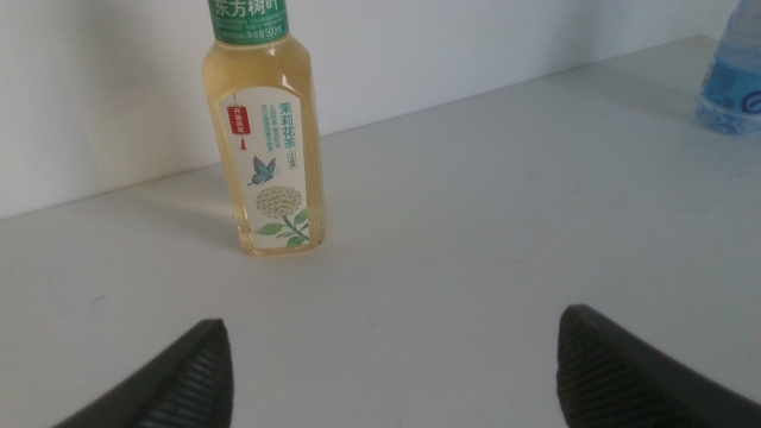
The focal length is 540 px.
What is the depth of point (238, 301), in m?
0.34
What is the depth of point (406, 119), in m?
0.52
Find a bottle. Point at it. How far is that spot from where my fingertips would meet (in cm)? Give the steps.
Where the fingertips would meet: at (398, 354), depth ≈ 11.9 cm
Bottle: at (257, 65), depth ≈ 29.1 cm
Forward = object depth - fingertip depth = 29.1 - 11.9 = 17.2 cm
Right of the fingertips ≈ -7.0 cm
Down from the fingertips ≈ -11.1 cm
Total distance = √(forward² + right² + down²) = √(17.2² + (-7.0)² + (-11.1)²) = 21.6 cm
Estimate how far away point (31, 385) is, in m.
0.29
